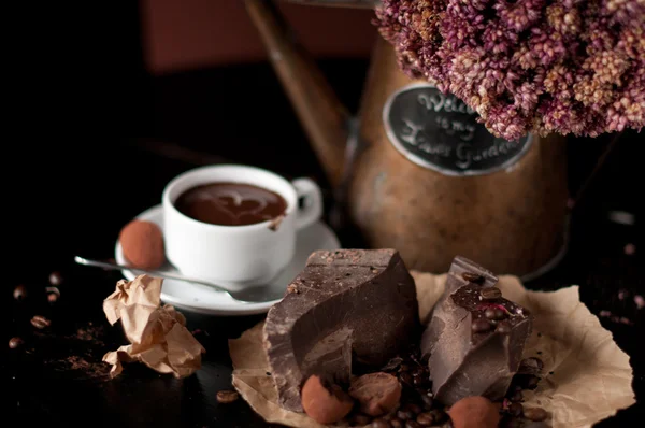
point-to-point distance the crumpled brown paper at [151, 330]–the white saucer at [220, 300]: 5.9 cm.
width (the crumpled brown paper at [151, 330]): 4.4 cm.
the chocolate bar piece at [340, 318]–the white ceramic cup at [237, 241] distance: 9.2 cm.
